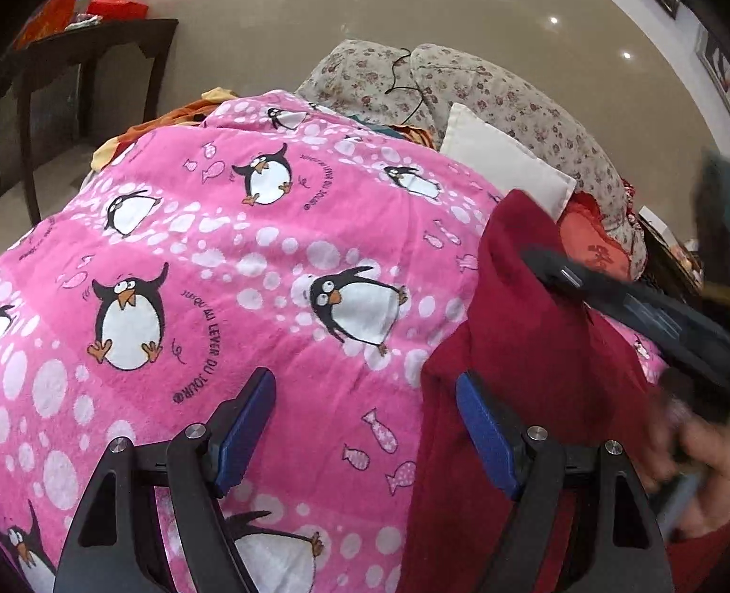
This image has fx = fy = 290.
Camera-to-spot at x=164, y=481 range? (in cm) 5.6
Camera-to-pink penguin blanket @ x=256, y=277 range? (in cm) 14.8
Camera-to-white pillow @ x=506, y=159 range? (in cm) 60.3
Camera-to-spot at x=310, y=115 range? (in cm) 32.5
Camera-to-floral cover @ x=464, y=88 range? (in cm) 61.5
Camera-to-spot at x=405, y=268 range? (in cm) 16.7
